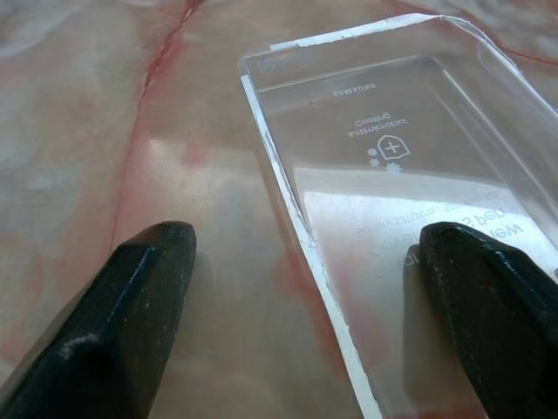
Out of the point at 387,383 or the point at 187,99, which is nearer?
the point at 387,383

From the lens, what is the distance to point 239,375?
89mm

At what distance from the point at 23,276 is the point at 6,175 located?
39mm

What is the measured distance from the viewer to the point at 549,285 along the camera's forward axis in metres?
0.062

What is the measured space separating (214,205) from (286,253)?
0.029 meters

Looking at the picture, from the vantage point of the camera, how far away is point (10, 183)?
0.116 metres

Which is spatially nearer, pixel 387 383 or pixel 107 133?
pixel 387 383

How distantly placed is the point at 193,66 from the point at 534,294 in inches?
5.38

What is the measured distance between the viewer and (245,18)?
0.519 feet

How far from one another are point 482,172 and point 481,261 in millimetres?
59

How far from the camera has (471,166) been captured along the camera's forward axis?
0.119 meters

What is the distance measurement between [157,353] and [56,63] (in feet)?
0.446

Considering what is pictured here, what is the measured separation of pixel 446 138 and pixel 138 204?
0.110m

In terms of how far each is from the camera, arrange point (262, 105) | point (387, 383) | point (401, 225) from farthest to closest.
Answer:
point (262, 105), point (401, 225), point (387, 383)

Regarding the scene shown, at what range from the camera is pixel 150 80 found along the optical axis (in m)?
0.140

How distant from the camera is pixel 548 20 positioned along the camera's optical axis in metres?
0.154

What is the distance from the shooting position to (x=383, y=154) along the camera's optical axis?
4.79 inches

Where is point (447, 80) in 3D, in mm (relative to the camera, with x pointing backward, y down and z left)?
(-136, -49, -66)

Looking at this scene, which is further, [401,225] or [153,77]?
[153,77]

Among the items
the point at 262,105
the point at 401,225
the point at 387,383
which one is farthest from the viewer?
the point at 262,105

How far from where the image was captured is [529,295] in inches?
2.38

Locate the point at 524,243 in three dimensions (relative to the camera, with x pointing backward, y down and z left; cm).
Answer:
(-10.5, 1.1, -7.5)

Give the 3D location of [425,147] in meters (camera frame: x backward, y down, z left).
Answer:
(-0.123, -0.021, -0.051)
